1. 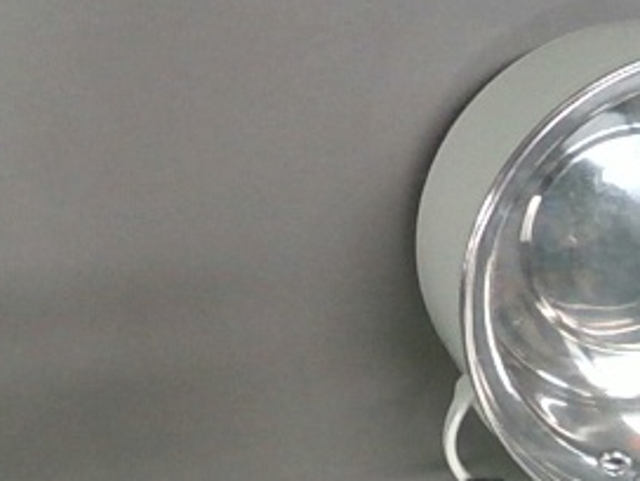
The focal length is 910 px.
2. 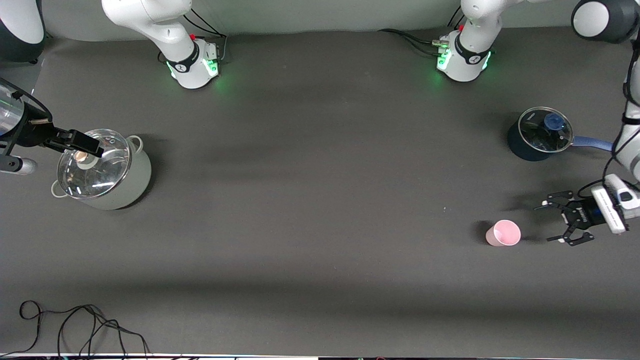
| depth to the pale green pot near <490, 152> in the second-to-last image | 467 mm. |
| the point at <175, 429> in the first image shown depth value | 600 mm. |
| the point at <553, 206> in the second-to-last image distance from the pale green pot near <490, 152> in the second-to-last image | 89 mm. |
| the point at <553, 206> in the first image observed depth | 538 mm. |
